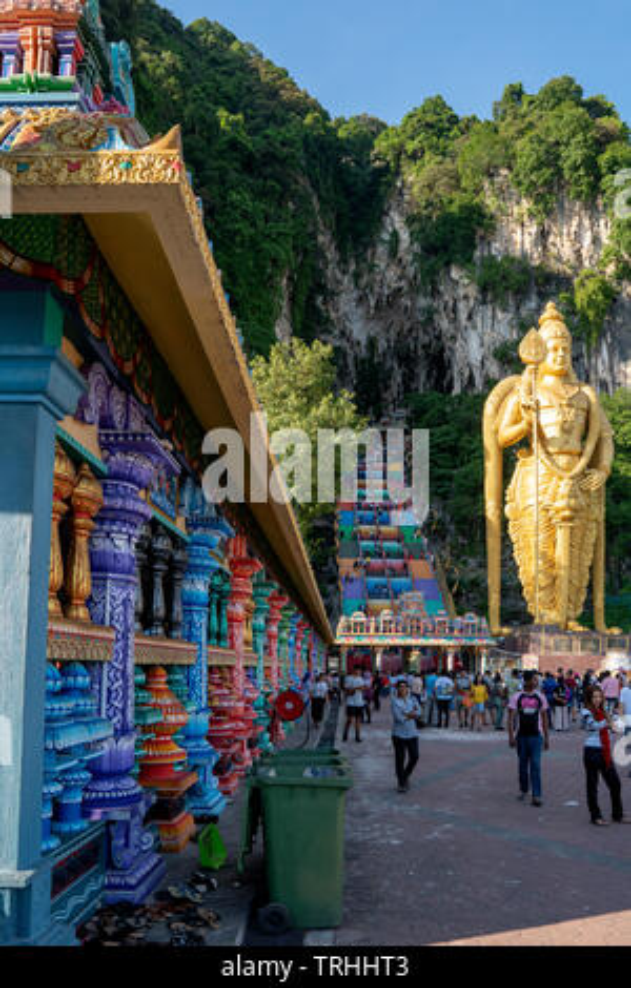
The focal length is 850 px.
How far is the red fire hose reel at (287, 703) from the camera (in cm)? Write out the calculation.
Edges: (289, 688), (289, 722)
Actual size ≈ 31.9 cm
Size in the image = 722 − 688 = 34 px
Distance from the camera = focal length × actual size ÷ size in the image = 850 × 31.9 ÷ 34 = 797.5 cm
